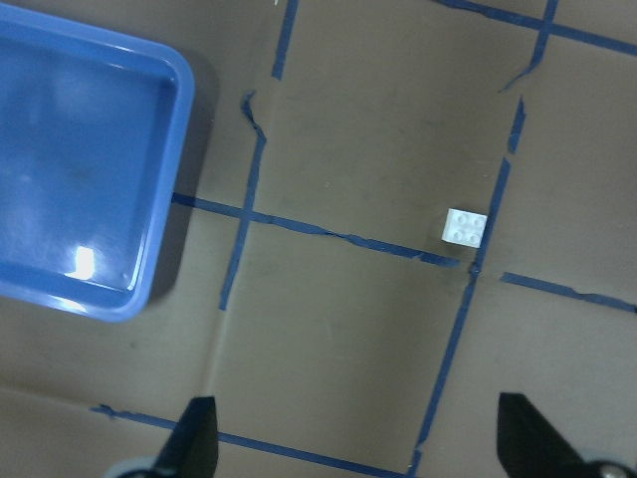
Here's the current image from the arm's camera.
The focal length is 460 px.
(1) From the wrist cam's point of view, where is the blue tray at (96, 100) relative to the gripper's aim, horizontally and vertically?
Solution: Left by 22.9 cm, up by 16.5 cm
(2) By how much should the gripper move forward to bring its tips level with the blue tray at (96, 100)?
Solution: 29.9 cm
